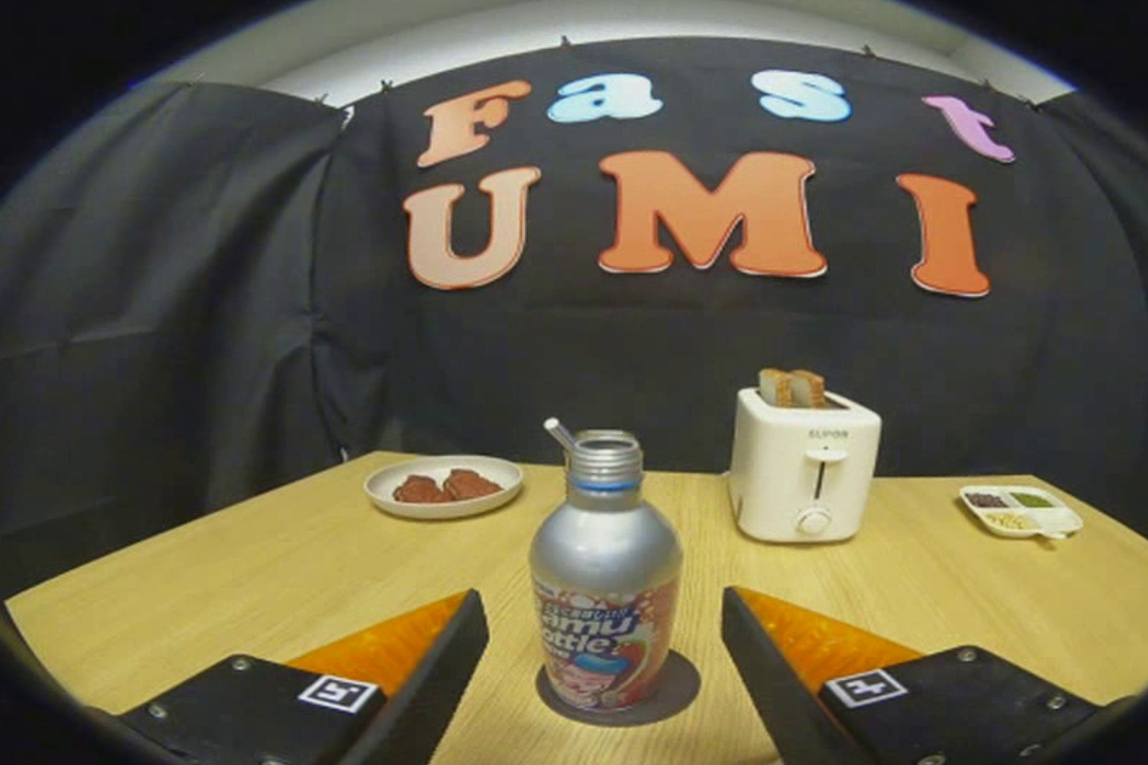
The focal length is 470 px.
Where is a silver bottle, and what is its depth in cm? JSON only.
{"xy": [607, 574], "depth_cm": 19.5}
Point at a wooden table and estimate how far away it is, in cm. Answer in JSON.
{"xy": [230, 574], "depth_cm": 37.9}
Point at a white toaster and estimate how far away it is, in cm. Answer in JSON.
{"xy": [803, 468], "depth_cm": 43.6}
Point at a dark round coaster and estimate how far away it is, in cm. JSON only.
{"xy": [685, 698], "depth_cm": 24.2}
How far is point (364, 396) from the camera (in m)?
1.116
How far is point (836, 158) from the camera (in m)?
0.613
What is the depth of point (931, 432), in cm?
68.9
